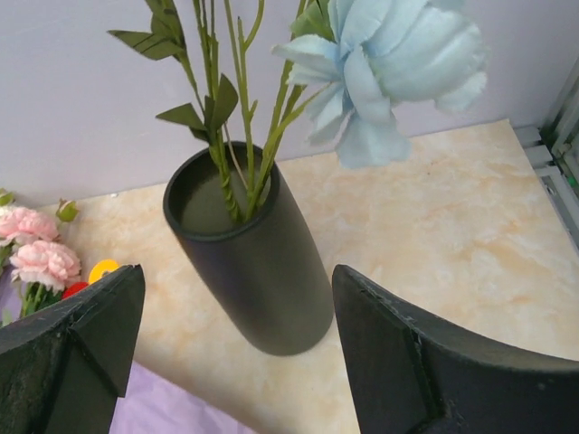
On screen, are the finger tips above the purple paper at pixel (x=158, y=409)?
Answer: yes
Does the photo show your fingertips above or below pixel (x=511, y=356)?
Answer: above
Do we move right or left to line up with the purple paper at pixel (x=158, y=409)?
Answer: left
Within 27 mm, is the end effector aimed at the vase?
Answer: no
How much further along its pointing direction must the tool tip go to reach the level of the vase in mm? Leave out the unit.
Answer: 52
